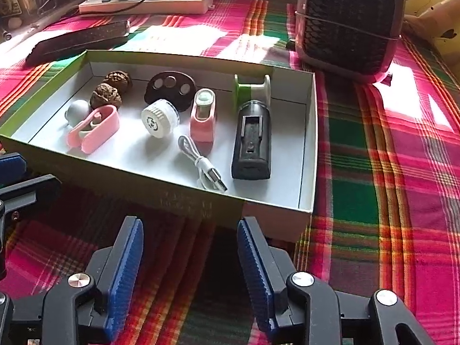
To line the power strip at (190, 0) up horizontally with the small heater at (350, 4) in the image, which way should it not slide, left or right?
Options: left | right
-> left
With left and right reversed by mistake, which of the small heater at (350, 4) or the power strip at (190, 0) would be picked as 'the one on the left'?
Options: the power strip | the small heater
-> the small heater
Pulling the white round cap at (159, 117) toward the side edge of the photo it's closest to: left or right?
Options: right | left
-> left
In a depth map from this camera where larger values mean farther, would the power strip at (190, 0) have a larger value than the white round cap at (159, 117)?
Options: yes | no
-> yes
Is a small leftward camera yaw a good way to centre the white round cap at (159, 117)?
Options: no | yes
-> yes
